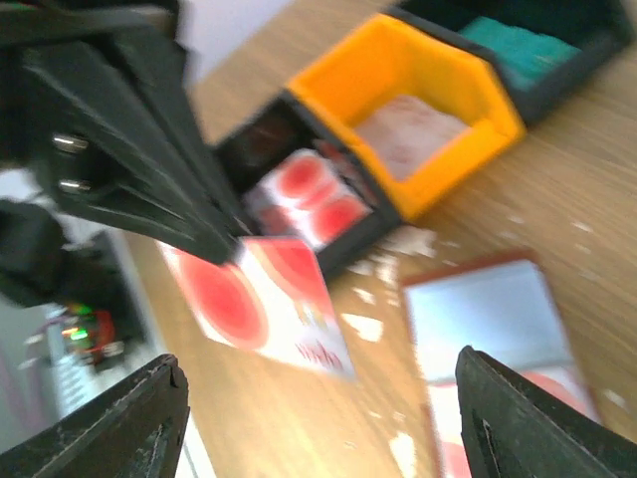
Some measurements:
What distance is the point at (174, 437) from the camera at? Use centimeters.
~9 cm
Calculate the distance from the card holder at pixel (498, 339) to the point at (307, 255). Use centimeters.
~21 cm
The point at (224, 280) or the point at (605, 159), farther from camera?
the point at (605, 159)
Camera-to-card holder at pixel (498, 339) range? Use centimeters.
~27 cm
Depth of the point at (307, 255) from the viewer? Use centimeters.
~11 cm
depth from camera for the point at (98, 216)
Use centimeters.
~14 cm
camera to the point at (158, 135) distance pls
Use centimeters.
~12 cm
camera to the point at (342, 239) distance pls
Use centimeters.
~32 cm
